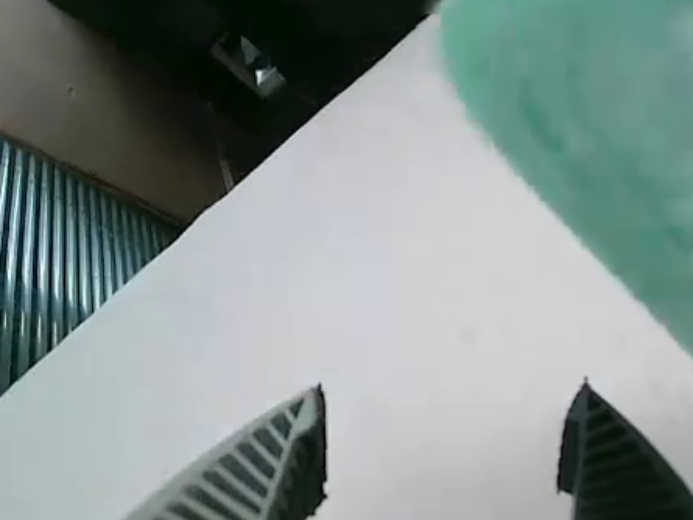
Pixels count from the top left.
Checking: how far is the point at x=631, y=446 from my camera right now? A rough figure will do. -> 11 cm
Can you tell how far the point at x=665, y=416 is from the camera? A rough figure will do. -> 21 cm
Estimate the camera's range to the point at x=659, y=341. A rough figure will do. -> 22 cm
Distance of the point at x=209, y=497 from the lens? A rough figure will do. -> 10 cm
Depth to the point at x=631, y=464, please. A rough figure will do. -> 11 cm
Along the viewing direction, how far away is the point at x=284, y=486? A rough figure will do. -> 10 cm
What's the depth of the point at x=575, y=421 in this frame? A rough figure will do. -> 12 cm
